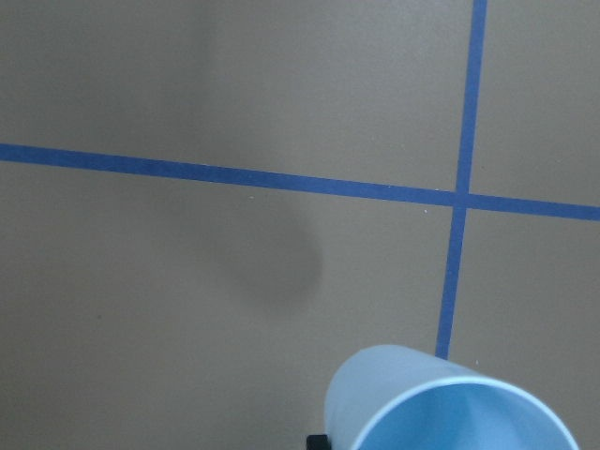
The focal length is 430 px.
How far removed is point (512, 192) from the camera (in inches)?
11.90

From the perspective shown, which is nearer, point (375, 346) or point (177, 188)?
point (177, 188)

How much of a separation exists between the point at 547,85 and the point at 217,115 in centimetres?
22.6

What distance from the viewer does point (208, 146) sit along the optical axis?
269 mm

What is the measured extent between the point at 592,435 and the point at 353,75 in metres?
0.322

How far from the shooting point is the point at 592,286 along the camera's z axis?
318mm

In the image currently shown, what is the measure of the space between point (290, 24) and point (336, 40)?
0.030 metres

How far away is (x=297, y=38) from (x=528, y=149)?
0.573 ft

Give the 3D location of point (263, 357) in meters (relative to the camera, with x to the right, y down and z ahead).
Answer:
(-0.024, 0.086, 0.285)

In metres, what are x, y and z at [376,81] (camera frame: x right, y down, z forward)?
(0.049, -0.094, 0.281)

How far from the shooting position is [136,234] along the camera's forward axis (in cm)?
26.6

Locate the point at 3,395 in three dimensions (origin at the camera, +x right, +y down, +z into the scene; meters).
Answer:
(-0.180, 0.102, 0.262)

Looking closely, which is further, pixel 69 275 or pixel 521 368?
pixel 521 368

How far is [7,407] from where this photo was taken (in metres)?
0.263

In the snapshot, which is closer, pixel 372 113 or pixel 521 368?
pixel 372 113

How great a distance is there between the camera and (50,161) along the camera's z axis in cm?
25.6

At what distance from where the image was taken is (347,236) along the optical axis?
28.7cm

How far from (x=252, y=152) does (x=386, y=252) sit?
4.35 inches

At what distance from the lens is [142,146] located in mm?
263

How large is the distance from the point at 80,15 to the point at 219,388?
24.2cm

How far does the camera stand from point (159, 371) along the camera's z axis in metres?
0.275
